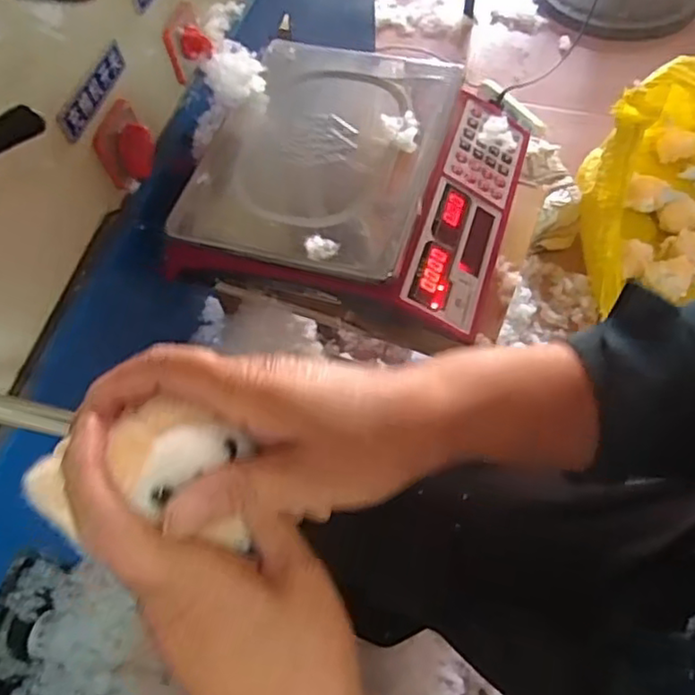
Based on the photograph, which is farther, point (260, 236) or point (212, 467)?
point (260, 236)

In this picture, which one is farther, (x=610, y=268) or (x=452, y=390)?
(x=610, y=268)

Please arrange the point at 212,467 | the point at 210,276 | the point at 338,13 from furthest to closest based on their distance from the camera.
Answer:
the point at 338,13, the point at 210,276, the point at 212,467

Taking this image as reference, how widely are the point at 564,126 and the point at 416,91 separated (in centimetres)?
87.7

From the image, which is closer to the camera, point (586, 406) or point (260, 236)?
point (586, 406)

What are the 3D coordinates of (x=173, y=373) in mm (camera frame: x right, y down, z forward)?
(-67, 11, 251)

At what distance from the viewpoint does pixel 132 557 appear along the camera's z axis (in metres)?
0.224

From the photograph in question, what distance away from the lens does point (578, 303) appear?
45.47 inches

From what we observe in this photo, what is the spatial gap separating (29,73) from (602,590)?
0.538 meters

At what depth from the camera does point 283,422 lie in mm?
250

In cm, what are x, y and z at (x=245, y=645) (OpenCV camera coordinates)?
(-3.6, 10.7, 22.6)

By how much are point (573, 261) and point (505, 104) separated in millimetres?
378

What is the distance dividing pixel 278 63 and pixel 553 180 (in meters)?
0.698

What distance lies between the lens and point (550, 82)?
1444 mm

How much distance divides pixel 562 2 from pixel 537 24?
93mm

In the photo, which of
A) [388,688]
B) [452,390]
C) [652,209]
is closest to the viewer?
[452,390]

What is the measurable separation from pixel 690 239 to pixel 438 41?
792 mm

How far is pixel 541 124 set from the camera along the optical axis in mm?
1379

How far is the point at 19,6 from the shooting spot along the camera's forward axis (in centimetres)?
44.9

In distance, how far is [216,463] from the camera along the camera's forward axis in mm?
241

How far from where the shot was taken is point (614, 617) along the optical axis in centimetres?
38.8

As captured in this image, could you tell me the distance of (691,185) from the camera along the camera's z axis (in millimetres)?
1260

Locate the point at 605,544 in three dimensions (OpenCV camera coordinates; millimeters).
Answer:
(173, 131, 413)
